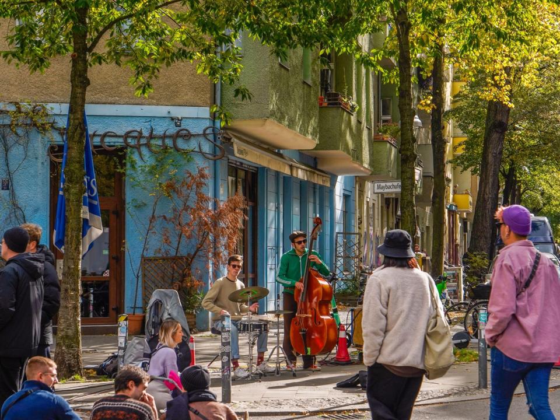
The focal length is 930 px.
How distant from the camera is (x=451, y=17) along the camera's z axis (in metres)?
18.8

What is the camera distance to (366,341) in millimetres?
6328

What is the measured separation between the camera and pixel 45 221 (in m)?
17.5

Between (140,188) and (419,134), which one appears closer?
(140,188)

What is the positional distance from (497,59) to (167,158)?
832 cm

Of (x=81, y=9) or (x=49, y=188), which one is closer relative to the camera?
(x=81, y=9)

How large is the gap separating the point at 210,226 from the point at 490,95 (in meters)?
9.63

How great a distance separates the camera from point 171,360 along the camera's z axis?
7965 millimetres

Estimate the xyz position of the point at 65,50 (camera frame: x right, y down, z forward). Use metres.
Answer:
(-2.99, -2.22, 12.94)

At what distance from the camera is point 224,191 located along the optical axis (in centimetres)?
1877

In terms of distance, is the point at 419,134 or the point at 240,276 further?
the point at 419,134

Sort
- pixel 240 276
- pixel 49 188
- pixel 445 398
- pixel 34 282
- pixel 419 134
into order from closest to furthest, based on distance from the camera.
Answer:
pixel 34 282 < pixel 445 398 < pixel 49 188 < pixel 240 276 < pixel 419 134

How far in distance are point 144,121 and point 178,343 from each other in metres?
9.21

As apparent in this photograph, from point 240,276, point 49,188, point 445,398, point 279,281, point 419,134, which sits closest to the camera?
point 445,398

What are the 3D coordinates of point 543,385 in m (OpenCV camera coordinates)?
(1.81, 1.20, 6.38)

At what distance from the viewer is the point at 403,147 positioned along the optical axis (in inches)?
593

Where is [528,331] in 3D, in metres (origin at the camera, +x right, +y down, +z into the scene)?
(1.69, 0.83, 6.32)

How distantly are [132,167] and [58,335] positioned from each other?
6.55 meters

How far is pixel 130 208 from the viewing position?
17719 millimetres

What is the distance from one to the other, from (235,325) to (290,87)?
8785 mm

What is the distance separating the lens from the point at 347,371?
493 inches

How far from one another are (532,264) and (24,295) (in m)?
3.99

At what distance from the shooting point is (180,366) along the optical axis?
31.7 feet
